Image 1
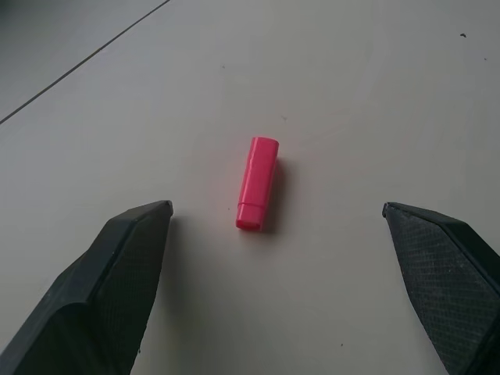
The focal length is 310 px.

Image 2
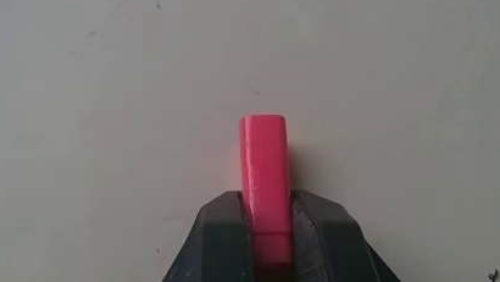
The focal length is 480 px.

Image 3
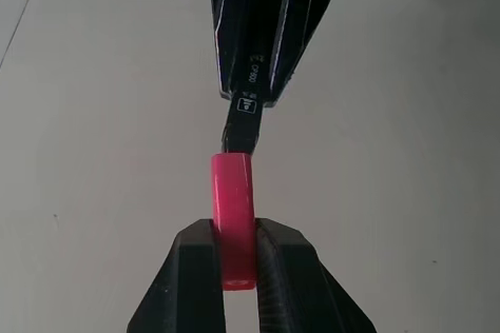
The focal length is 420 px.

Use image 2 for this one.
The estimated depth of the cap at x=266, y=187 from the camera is 3.7 inches.
